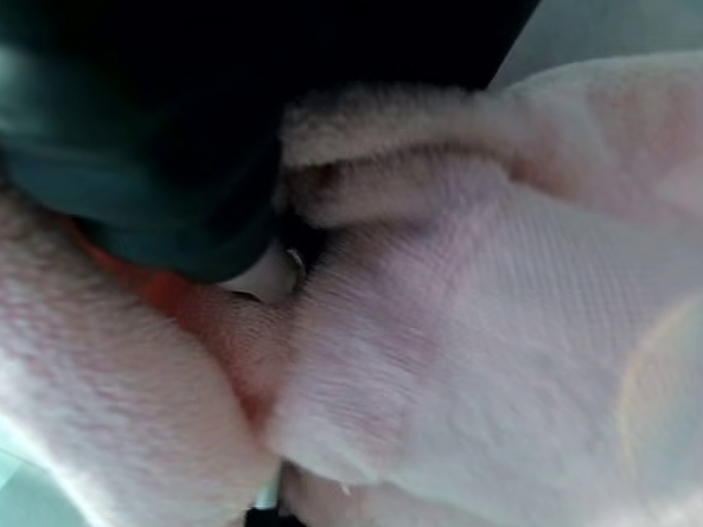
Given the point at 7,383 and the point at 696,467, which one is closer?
the point at 7,383

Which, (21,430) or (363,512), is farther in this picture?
(363,512)

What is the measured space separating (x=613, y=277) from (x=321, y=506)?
12.0cm

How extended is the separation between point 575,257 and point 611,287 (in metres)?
0.013

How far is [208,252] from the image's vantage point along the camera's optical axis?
0.281ft

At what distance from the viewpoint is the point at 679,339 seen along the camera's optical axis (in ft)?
0.353

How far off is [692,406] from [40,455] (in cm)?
17.5

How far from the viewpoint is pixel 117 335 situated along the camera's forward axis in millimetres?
89

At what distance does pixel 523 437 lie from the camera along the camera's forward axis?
105 mm

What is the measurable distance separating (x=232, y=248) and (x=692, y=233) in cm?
12.5

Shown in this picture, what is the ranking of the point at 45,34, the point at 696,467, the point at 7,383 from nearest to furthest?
the point at 45,34
the point at 7,383
the point at 696,467

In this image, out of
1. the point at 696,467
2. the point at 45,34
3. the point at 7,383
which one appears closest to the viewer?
the point at 45,34

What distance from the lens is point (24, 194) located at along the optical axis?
0.080 m

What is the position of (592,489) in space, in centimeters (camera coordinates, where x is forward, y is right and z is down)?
(11.3, 7.2, 6.8)

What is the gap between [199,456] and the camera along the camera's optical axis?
0.098 m

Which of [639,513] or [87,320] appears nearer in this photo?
[87,320]

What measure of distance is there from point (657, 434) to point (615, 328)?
1.34 inches

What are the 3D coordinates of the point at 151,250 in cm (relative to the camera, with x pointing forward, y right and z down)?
(8.2, -4.5, -0.3)

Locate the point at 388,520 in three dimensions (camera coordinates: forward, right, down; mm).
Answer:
(124, 12, 88)

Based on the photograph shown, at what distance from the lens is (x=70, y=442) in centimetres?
8.8

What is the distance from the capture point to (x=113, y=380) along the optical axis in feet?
0.289

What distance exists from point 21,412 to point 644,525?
176 millimetres

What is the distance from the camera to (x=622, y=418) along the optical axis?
0.356ft
